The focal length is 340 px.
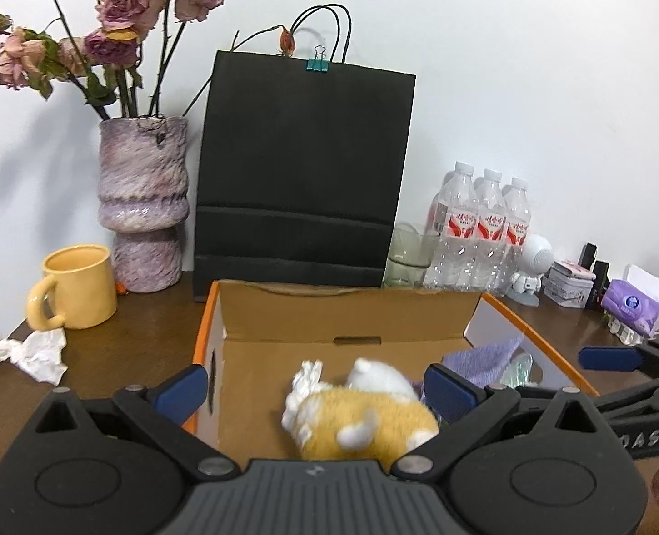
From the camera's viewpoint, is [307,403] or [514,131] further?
[514,131]

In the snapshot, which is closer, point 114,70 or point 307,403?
point 307,403

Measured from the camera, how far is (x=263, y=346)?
1.181 feet

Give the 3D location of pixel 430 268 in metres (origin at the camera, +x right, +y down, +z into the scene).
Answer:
(0.170, 0.001, 0.552)

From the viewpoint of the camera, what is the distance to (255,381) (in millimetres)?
306

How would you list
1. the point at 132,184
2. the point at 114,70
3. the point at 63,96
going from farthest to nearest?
the point at 63,96 → the point at 132,184 → the point at 114,70

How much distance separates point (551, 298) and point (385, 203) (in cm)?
49.6

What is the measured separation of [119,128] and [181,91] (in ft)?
0.482

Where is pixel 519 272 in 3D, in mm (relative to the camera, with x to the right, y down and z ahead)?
(381, 5, 604)

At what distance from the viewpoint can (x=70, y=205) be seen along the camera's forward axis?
1.514 feet

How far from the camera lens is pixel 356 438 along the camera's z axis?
0.592ft

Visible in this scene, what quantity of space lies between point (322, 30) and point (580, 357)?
1.746ft

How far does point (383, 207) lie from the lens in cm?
42.9

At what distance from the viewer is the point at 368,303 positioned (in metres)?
0.380

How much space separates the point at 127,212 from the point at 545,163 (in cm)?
73.3

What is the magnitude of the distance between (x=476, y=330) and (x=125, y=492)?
1.435 feet

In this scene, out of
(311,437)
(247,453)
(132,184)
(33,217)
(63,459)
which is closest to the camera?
(63,459)

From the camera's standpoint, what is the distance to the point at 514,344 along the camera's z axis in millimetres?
300

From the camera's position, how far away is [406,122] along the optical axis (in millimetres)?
391

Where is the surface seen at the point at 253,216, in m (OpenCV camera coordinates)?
(-0.094, -0.064, 0.414)

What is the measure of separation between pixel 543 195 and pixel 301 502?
0.730m

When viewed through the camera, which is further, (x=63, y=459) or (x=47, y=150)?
(x=47, y=150)

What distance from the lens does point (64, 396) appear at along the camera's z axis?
68 mm
